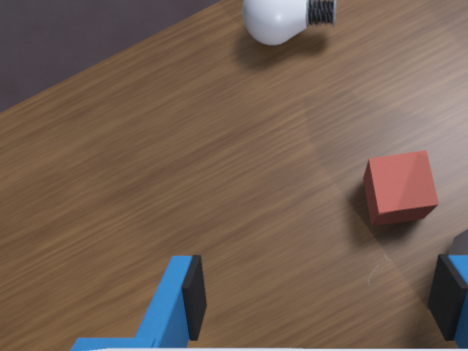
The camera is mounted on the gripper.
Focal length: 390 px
> is the gripper right of pixel (x=339, y=118)
Return a boolean.
false
> Please state the horizontal and vertical adjustment that aligns the gripper's axis with the bulb. Reply in plain English.
Needs 0.010 metres left and 0.073 metres up to point at the bulb.
> Does the cube seen at (x=399, y=188) appear on the left or right relative to the tool tip? Tell me briefly.
right
> Up or down, in the image from the gripper's camera, to point the fingers at pixel (x=23, y=320)? Tell me briefly.
Should be down.
> Identify whether the end effector should move up or down in the wrist image to point at pixel (x=339, y=118). Tell me briefly.
The gripper should go up.
> tcp to the cube seen at (x=399, y=188) along the approach axis, how far
Tell me briefly.
0.082 metres in the pointing direction.
> Project the fingertip-to-bulb vector onto the approach axis: how long is it? Tell me briefly.
That'd be 0.156 metres.
